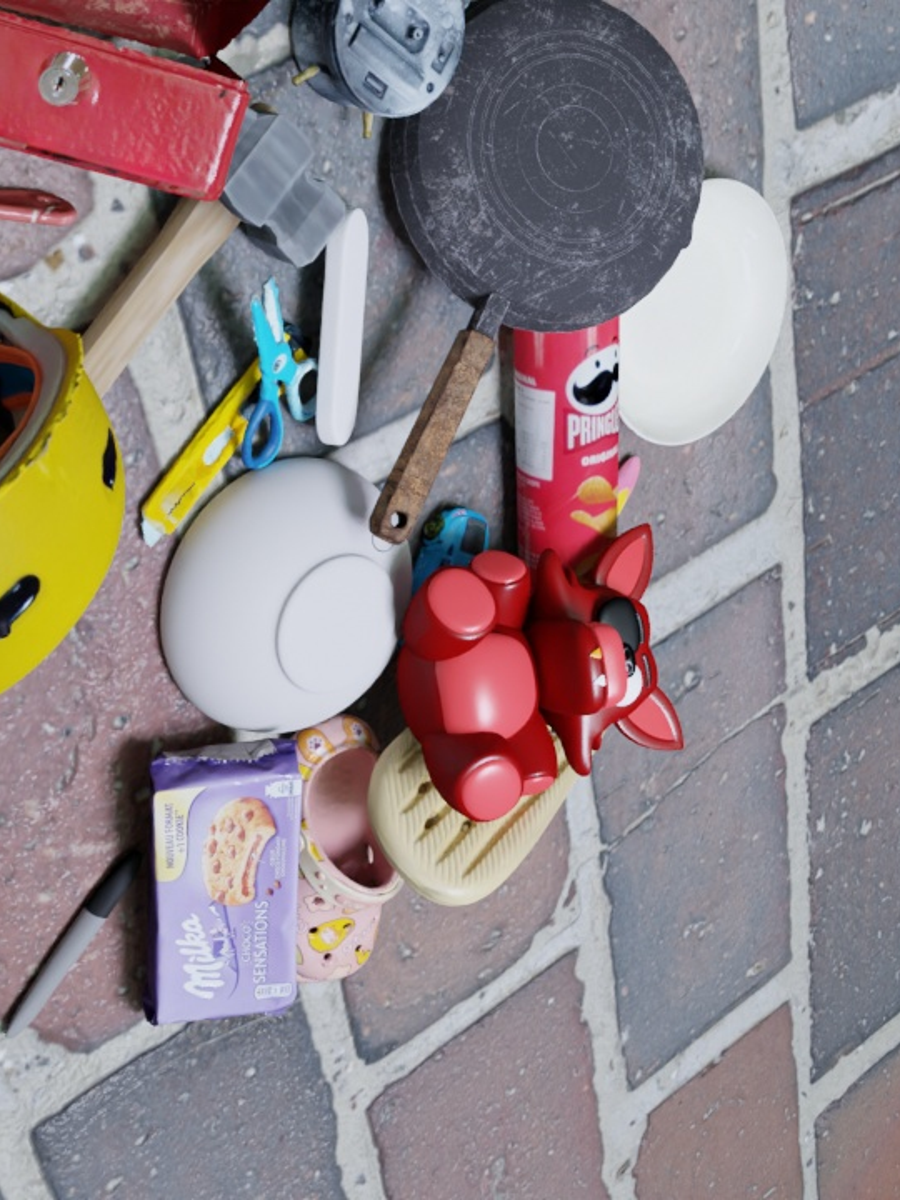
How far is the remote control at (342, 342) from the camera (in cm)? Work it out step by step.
Edge pixels: (349, 210), (333, 446)
Physical size parallel to the image plane ≈ 13.7 cm
Size in pixels = √((349 − 333)² + (446 − 210)²) = 237 px
Focal length ≈ 1530 px
Distance = focal length × physical size / size in pixels = 1530 × 13.7 / 237 = 88.4 cm
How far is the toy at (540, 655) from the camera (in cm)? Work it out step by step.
Edge pixels: (398, 700), (655, 656)
Physical size parallel to the image plane ≈ 16.4 cm
Size in pixels = √((655 − 398)² + (700 − 656)²) = 261 px
Distance = focal length × physical size / size in pixels = 1530 × 16.4 / 261 = 96.1 cm
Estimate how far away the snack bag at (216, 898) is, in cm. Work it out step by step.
Edge pixels: (225, 743), (227, 1017)
Physical size parallel to the image plane ≈ 17.1 cm
Size in pixels = √((227 − 225)² + (1017 − 743)²) = 274 px
Distance = focal length × physical size / size in pixels = 1530 × 17.1 / 274 = 95.5 cm
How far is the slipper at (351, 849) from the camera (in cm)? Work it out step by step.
Edge pixels: (344, 714), (348, 976)
Physical size parallel to the image plane ≈ 17.3 cm
Size in pixels = √((348 − 344)² + (976 − 714)²) = 262 px
Distance = focal length × physical size / size in pixels = 1530 × 17.3 / 262 = 101.0 cm
